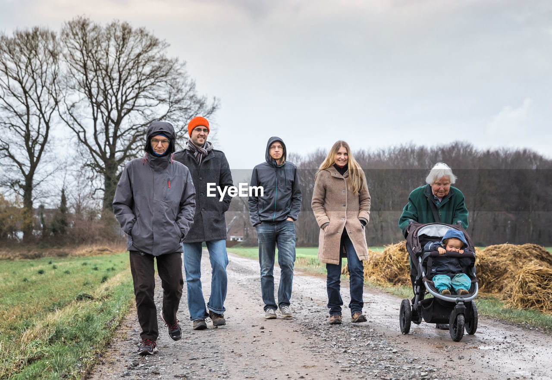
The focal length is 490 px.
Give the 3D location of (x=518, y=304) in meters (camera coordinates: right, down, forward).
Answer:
(3.93, 1.85, 8.01)

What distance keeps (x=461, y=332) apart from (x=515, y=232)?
47.4 m

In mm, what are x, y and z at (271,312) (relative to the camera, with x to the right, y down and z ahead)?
(-60, 1621, 6535)

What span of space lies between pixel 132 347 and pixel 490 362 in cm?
338

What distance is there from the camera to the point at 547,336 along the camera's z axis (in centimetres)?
539

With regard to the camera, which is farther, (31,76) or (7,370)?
(31,76)

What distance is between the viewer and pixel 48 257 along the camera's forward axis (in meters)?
31.4

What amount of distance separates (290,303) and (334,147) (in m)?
2.58

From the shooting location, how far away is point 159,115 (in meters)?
34.3

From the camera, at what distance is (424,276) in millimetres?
5219

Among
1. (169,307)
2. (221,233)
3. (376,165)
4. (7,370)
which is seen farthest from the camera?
(376,165)

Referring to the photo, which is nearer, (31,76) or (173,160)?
(173,160)

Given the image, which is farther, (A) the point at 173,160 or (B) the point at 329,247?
(B) the point at 329,247

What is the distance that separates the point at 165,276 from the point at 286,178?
96.8 inches

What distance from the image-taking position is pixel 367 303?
8211 millimetres

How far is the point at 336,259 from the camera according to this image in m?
6.18

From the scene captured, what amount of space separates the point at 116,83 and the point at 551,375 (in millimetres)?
34291

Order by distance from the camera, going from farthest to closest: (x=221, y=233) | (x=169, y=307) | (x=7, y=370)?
(x=221, y=233), (x=169, y=307), (x=7, y=370)

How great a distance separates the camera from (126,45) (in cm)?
3338

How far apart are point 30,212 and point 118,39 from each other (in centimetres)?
1362

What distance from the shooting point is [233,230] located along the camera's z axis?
51875mm

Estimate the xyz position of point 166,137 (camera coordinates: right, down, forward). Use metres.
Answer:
(-1.10, -0.53, 4.94)

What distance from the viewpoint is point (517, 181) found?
4691 centimetres
